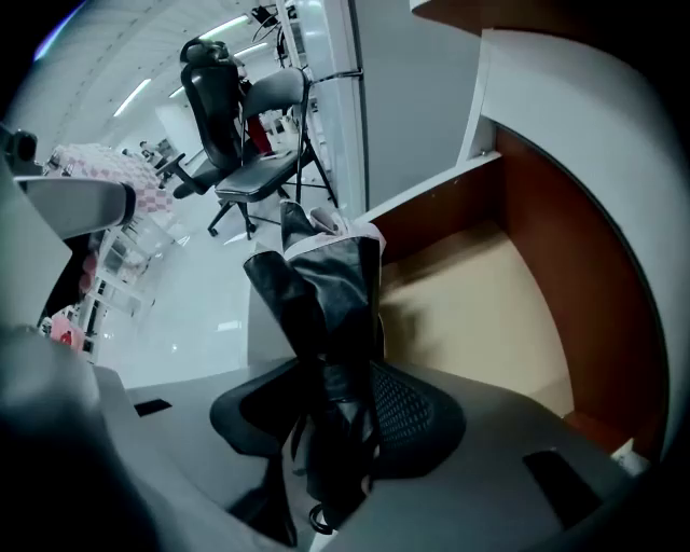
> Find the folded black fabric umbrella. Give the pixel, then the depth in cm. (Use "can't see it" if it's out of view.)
<323, 301>, 9.4 centimetres
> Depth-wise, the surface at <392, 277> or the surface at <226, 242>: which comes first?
the surface at <392, 277>
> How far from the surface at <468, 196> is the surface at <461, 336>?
15.9 centimetres
